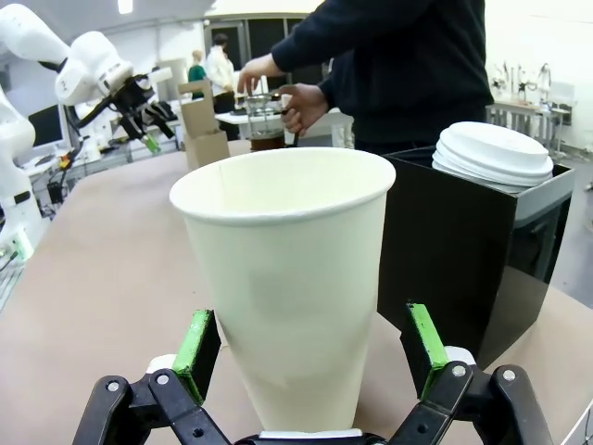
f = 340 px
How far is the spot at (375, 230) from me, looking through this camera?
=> ~10.8 cm
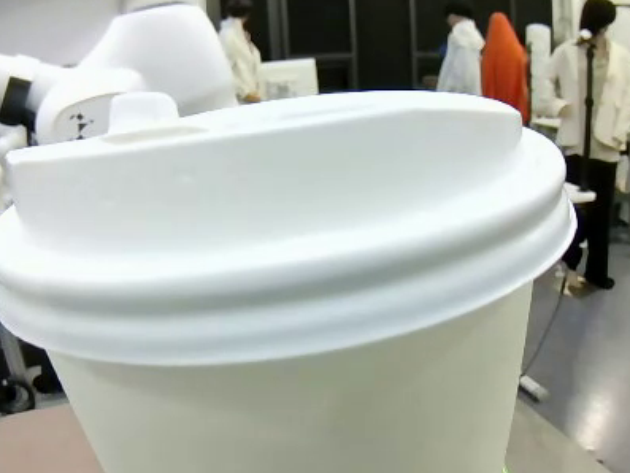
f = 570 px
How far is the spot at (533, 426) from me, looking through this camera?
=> ~193.1 cm
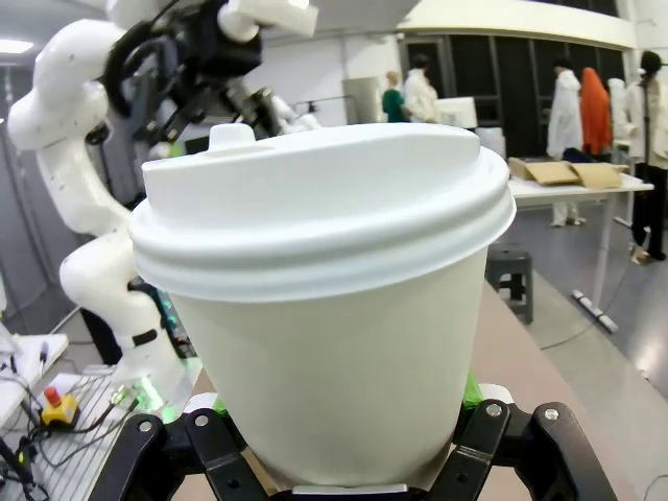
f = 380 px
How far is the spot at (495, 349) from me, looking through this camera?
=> ~59.8 cm
